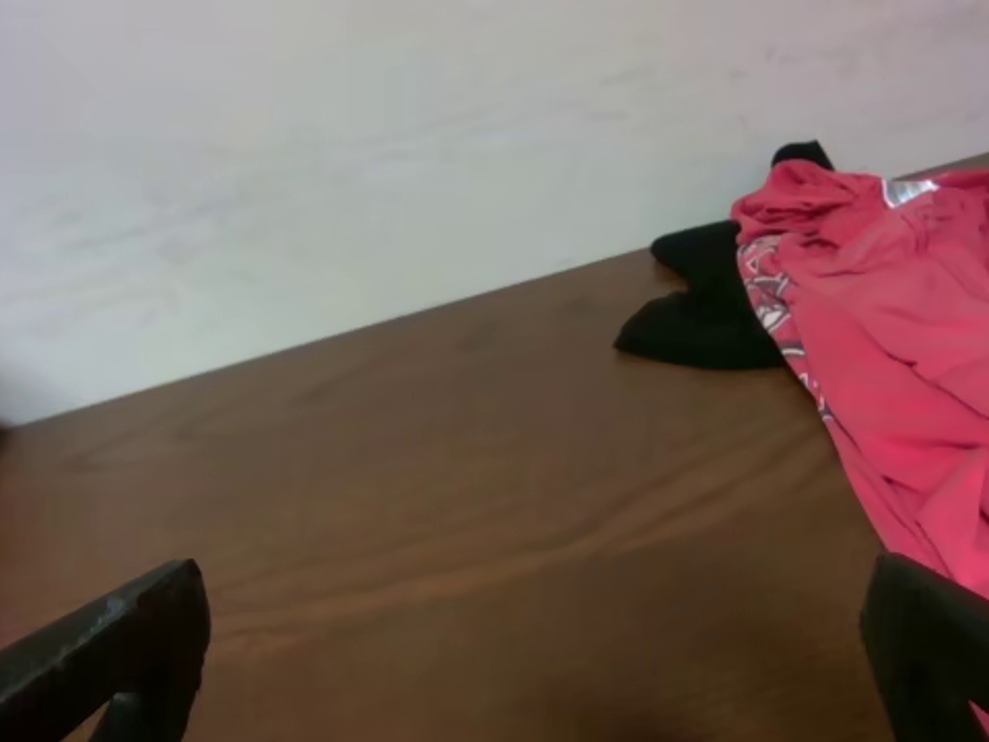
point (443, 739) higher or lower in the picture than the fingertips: Lower.
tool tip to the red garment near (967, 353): 34.4 centimeters.
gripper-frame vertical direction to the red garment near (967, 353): Down.
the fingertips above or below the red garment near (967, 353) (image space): Below.
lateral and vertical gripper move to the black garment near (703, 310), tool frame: Right by 11.9 centimeters, then down by 8.6 centimeters.
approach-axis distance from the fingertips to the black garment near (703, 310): 37.3 centimeters.
